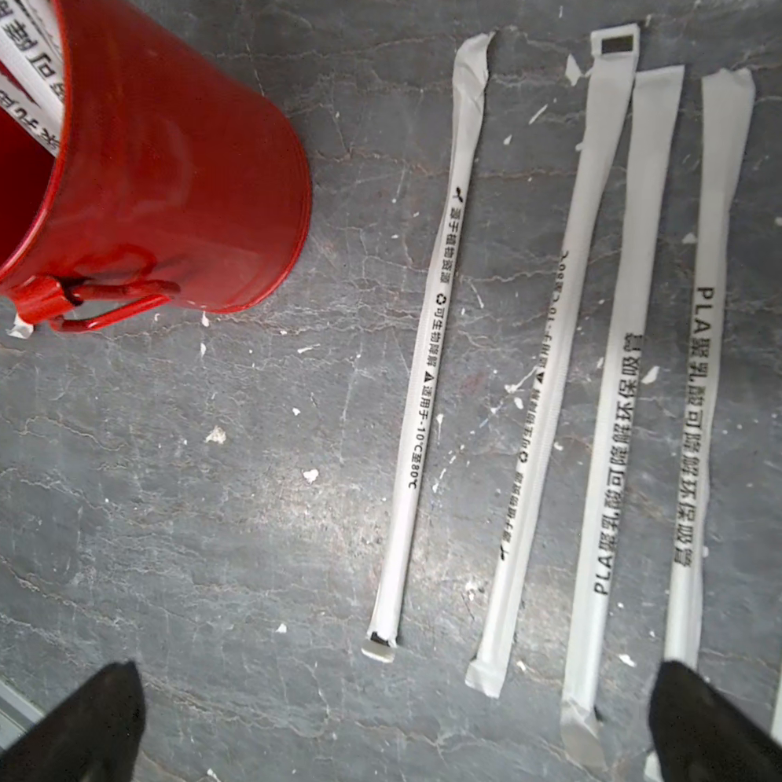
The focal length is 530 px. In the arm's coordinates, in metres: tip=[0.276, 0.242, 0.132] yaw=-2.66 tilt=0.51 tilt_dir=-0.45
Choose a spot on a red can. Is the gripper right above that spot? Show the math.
Red can: pixel (167, 211)
Spot straight below the gripper: (503, 505)
Gap right in the image ≈ -0.087 m
Gap up in the image ≈ 0.093 m
Image right, in the arm's axes = (cos(yaw), sin(yaw)) = (cos(-2.66), sin(-2.66)) = (-0.886, -0.463)
Image up, in the arm's axes = (-sin(yaw), cos(yaw)) = (0.463, -0.886)
Move = gap right * image right + gap up * image up = -0.087 * (-0.886, -0.463) + 0.093 * (0.463, -0.886) = (0.120, -0.042) m
Goal = tip + move = (0.276, 0.242) + (0.120, -0.042) = (0.396, 0.200) m
Distance to move = sqrt(0.120^2 + (-0.042)^2) = 0.127 m
Lined up (within 0.02 m)? 0.127 >= 0.02, so no
